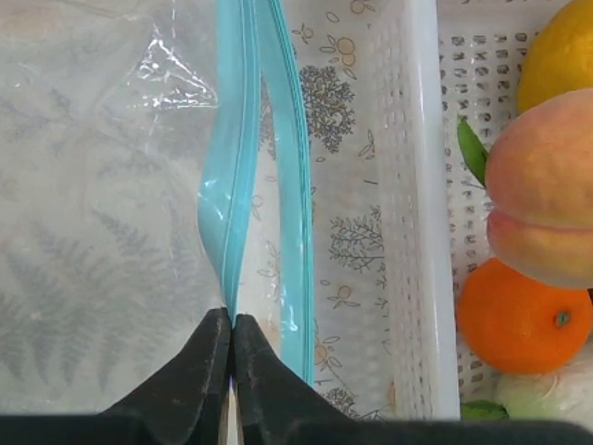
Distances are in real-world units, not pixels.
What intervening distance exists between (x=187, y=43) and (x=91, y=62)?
52mm

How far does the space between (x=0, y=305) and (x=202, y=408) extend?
22.7cm

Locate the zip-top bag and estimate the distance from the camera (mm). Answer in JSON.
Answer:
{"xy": [81, 187], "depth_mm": 273}

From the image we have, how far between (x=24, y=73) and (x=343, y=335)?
23.3 cm

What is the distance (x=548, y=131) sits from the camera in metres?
0.203

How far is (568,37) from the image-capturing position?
1.057ft

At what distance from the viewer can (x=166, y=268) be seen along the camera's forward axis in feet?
0.958

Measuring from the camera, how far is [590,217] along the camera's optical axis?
0.635 ft

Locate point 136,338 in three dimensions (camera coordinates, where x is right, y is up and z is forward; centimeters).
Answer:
(-8.8, -6.4, 28.7)

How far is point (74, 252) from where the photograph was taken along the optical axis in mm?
273

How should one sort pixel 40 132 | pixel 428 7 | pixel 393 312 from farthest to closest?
pixel 393 312, pixel 40 132, pixel 428 7

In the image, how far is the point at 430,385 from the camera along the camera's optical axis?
0.239 meters

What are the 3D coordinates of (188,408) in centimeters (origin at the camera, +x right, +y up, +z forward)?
(-1.6, -2.8, 7.9)

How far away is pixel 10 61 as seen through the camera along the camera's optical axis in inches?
10.13

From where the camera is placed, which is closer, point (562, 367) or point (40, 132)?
point (40, 132)

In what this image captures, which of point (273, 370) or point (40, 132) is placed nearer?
point (273, 370)

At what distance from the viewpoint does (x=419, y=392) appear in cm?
27.5

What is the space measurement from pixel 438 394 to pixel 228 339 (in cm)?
14.7
